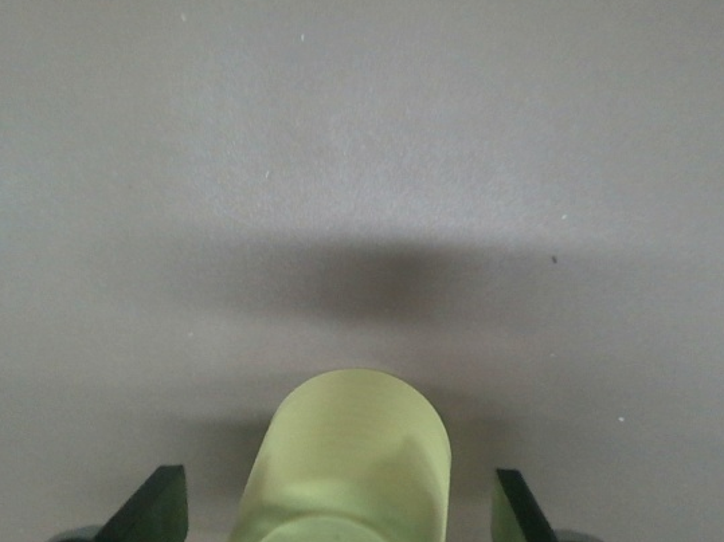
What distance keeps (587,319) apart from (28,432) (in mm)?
233

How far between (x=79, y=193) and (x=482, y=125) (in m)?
0.161

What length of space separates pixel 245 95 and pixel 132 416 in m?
0.137

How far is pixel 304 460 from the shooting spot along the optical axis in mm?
138

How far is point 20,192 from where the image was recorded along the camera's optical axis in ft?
0.698

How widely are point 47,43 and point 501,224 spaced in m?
0.190

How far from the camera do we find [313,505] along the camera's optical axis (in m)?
0.123

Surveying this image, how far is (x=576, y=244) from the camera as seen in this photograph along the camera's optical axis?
0.197 metres

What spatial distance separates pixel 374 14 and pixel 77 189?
0.135 metres

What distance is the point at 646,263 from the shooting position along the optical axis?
7.70 inches

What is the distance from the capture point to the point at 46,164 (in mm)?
211

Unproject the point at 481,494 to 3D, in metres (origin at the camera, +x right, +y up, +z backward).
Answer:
(0.048, -0.091, -0.205)

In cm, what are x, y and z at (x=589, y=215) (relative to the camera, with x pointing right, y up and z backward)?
(8.7, 2.1, -19.6)

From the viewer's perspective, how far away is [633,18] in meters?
0.192

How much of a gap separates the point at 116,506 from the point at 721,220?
27.0 centimetres

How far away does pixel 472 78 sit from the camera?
0.198 metres

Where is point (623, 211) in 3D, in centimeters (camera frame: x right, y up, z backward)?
(10.0, 2.3, -19.5)

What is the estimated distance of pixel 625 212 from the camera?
0.641 feet
